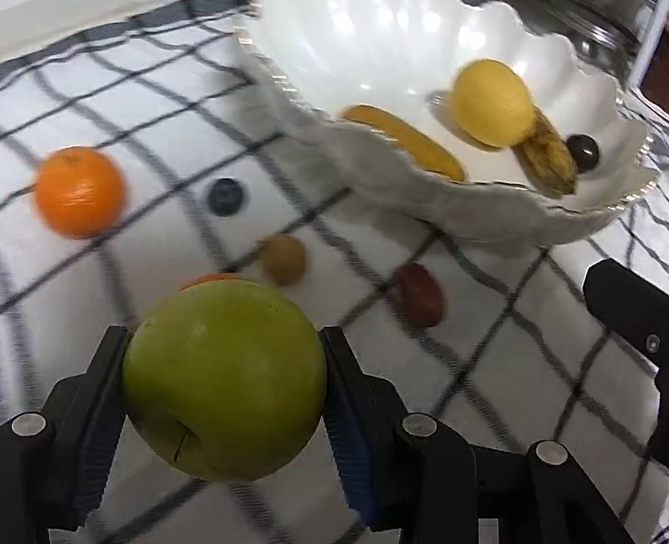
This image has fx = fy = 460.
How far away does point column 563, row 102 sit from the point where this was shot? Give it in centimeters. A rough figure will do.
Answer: 33cm.
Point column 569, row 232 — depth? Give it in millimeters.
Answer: 208mm.
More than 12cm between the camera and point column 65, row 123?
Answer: Yes.
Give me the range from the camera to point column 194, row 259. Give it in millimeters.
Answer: 212mm.
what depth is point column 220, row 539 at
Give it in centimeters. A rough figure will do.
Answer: 14cm.
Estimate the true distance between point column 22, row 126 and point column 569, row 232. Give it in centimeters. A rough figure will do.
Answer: 33cm.
